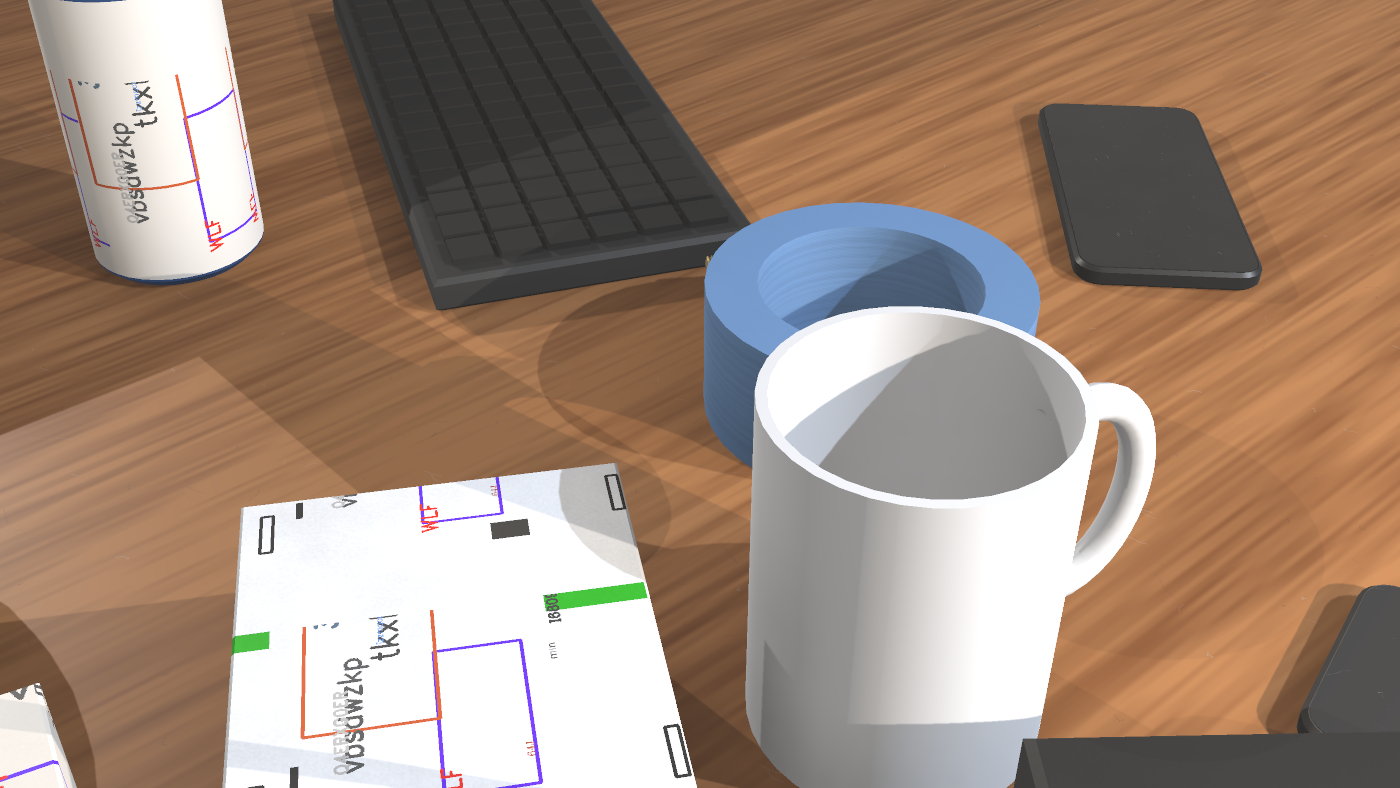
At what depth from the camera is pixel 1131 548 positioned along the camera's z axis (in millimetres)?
477

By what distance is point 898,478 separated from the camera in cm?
42.6

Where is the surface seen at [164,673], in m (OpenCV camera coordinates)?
(-0.151, 0.079, 0.433)

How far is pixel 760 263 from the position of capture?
0.522 m

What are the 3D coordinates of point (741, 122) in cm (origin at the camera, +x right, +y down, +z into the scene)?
(1.9, -12.7, 71.8)

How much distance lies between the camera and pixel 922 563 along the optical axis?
341mm

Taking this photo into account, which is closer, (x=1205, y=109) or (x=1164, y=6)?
(x=1205, y=109)

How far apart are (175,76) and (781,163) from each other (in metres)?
0.262

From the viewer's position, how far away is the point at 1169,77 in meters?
0.761

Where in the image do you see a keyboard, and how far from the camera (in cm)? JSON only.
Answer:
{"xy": [529, 148], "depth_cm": 65.9}

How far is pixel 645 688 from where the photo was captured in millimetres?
339

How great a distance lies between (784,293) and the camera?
54.6 cm

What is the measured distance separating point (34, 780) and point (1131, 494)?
278 millimetres

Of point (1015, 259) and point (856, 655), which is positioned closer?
point (856, 655)

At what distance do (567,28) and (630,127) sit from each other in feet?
0.381

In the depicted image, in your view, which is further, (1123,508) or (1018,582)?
(1123,508)

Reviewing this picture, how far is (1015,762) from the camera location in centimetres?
39.7

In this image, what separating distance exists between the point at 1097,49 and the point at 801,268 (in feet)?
1.063
